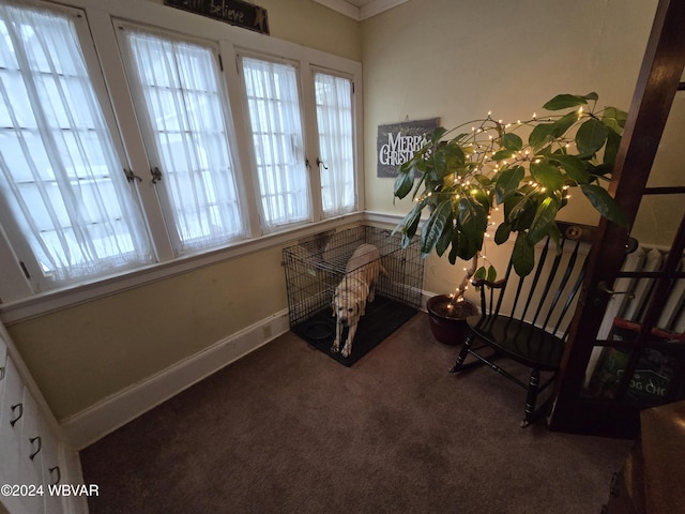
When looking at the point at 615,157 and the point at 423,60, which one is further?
the point at 423,60

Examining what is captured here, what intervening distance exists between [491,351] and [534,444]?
2.34 feet

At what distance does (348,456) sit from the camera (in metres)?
1.33

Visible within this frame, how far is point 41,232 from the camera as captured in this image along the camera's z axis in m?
1.21

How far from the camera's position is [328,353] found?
2000mm

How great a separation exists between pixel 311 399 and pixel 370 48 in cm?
272

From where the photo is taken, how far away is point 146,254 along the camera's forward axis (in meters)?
1.51

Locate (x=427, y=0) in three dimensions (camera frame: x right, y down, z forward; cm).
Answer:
(59, -179, 189)

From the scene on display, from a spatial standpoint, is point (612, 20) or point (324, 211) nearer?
point (612, 20)

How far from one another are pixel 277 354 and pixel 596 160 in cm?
235

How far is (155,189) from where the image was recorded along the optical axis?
1.47m

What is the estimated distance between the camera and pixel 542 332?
1.56 metres

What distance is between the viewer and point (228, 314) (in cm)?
193

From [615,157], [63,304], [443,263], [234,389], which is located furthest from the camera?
[443,263]

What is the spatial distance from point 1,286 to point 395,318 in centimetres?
232

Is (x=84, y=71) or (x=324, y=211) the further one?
(x=324, y=211)

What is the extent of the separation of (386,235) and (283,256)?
1045 mm

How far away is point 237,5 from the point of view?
1567 millimetres

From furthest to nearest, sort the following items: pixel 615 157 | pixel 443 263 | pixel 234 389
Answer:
pixel 443 263, pixel 234 389, pixel 615 157

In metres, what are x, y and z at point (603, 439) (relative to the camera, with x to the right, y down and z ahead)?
(1.32, 0.92, 1.37)

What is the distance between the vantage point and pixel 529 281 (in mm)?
1897

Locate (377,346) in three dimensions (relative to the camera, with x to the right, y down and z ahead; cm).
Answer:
(27, 68, 207)

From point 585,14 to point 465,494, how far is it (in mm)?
2404
